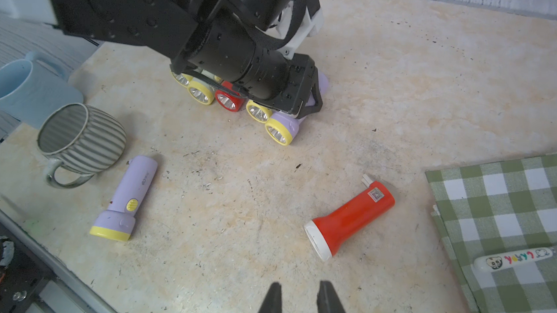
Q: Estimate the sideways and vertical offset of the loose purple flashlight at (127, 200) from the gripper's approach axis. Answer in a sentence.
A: To center the loose purple flashlight at (127, 200) on the tool axis, the gripper moves 0.256 meters to the left and 0.102 meters down.
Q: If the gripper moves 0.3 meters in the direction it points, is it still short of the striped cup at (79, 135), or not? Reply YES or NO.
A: NO
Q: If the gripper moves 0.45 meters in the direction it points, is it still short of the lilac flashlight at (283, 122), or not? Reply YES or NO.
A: NO
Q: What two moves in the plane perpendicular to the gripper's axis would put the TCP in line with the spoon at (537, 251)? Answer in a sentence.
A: In the gripper frame, pointing the fingers straight at the spoon at (537, 251) calls for a shift of 0.250 meters to the right and 0.097 meters down.
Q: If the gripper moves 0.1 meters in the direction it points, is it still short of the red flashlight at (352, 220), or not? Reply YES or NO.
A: YES
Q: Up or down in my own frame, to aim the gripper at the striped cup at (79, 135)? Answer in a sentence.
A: For pointing at the striped cup at (79, 135), the required vertical shift in gripper coordinates is down.
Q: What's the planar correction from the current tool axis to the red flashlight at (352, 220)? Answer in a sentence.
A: To center the red flashlight at (352, 220) on the tool axis, the gripper moves 0.058 meters to the right and 0.090 meters down.
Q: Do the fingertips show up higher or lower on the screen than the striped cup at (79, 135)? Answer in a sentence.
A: The fingertips are lower in the image.
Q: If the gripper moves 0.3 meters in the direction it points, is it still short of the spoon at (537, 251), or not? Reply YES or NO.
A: NO
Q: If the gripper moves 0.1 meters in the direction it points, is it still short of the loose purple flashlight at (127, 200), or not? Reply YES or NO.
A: YES
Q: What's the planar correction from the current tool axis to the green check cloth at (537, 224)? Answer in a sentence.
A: In the end effector's frame, pointing the fingers straight at the green check cloth at (537, 224) calls for a shift of 0.266 meters to the right and 0.084 meters down.
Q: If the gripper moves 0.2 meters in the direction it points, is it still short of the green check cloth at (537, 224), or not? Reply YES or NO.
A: NO
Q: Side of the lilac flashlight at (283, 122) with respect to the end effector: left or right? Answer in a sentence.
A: For alignment with the lilac flashlight at (283, 122), the direction of travel is left.
